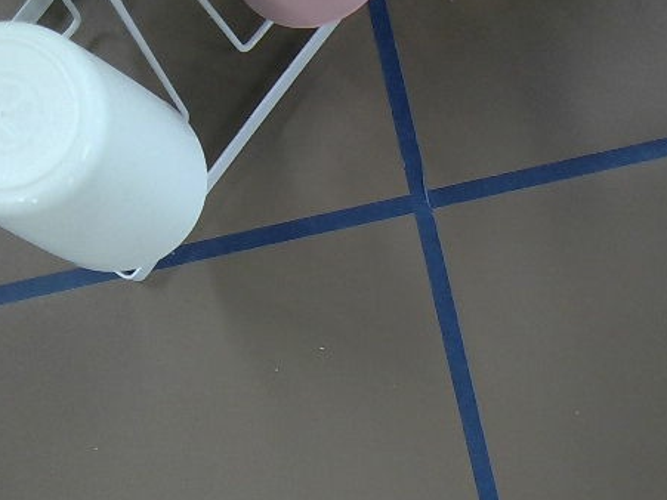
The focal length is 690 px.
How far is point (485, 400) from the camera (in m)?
0.356
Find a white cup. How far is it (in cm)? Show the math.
Pixel: (40, 138)
Endpoints: (10, 230), (107, 64)
Size in pixels = √((107 - 10)² + (230 - 64)²) = 192 px
Physical size ≈ 5.9 cm
Distance = focal length · physical size / size in pixels = 690 · 5.9 / 192 = 21.2 cm
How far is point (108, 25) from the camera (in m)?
0.358
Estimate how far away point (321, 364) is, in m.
0.356
